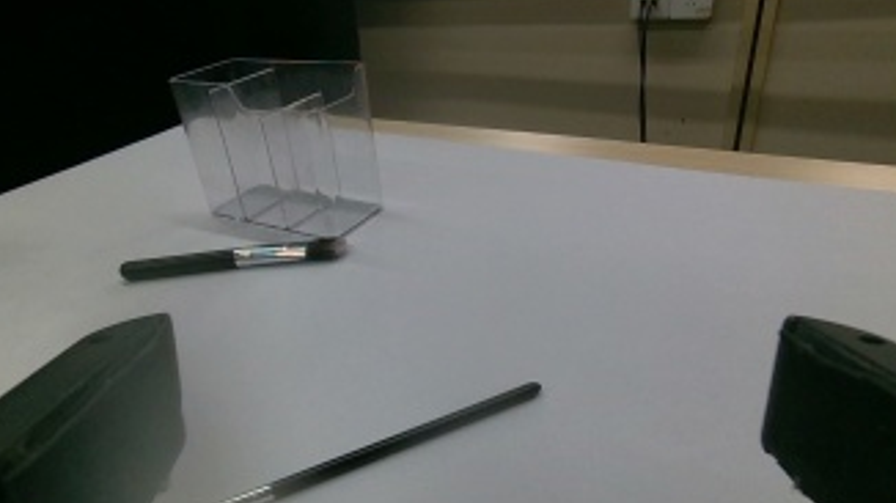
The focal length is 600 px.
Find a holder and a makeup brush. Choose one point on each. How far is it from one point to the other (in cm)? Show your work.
Holder: at (278, 125), depth ≈ 36.0 cm
Makeup brush: at (322, 248), depth ≈ 36.9 cm
Gap in the image plane ≈ 7.8 cm
Depth gap = 36.9 - 36.0 = 0.9 cm
Straight-line distance = sqrt(gap in the image plane^2 + depth gap^2) = sqrt(7.8^2 + 0.9^2) = 7.9 cm
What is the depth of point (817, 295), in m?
0.28
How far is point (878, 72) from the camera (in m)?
1.20
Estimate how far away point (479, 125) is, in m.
1.69
